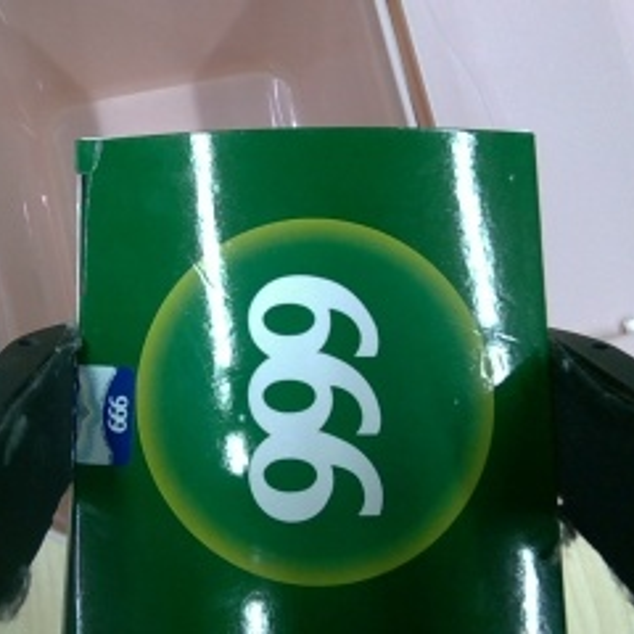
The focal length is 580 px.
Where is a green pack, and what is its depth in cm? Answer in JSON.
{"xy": [315, 313], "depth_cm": 8.3}
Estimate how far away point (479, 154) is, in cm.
8.4
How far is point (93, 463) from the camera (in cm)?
8.5
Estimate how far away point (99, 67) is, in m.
0.29
